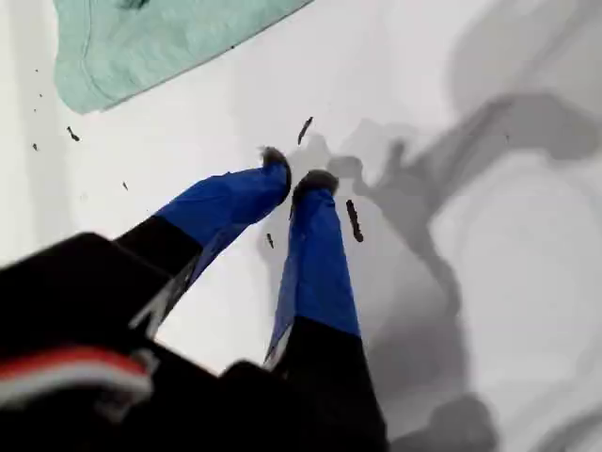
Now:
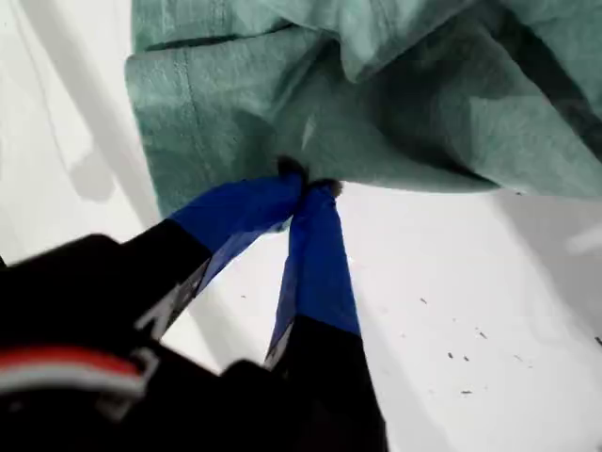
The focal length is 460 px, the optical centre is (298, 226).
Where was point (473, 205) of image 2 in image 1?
[201, 95]
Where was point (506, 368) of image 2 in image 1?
[196, 300]
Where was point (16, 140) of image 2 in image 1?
out of view
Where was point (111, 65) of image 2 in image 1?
out of view
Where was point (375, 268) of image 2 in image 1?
[99, 162]
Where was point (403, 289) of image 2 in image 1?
[120, 192]
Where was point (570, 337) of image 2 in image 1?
[258, 267]
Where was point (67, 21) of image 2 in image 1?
out of view
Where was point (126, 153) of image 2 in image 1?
out of view
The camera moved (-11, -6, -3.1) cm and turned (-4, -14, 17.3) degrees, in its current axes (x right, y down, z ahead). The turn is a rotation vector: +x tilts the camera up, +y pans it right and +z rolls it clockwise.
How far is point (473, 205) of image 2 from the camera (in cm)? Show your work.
Same point in image 1: (201, 95)
Lens distortion: small
Corrected for the turn = (201, 95) rotated by (4, 14, -17.3) degrees = (274, 83)
Disparity in x = 274 - 473 = -199 px
Pixels from centre = 274 - 298 = -24 px
Depth = (focal length * move right - pixels from centre * move ahead) / disparity = (460 * (-11) - (-24) * (-3.1)) / (-199) = (-5060 - 74.4) / (-199) = -5134.4 / (-199) = 25.8 cm
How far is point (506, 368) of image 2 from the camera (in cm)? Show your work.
Same point in image 1: (196, 300)
Lens distortion: small
Corrected for the turn = (196, 300) rotated by (4, 14, -17.3) degrees = (330, 276)
Disparity in x = 330 - 506 = -176 px
Pixels from centre = 330 - 298 = 32 px
Depth = (focal length * move right - pixels from centre * move ahead) / disparity = (460 * (-11) - 32 * (-3.1)) / (-176) = (-5060 - (-99.2)) / (-176) = -4960.8 / (-176) = 28.2 cm
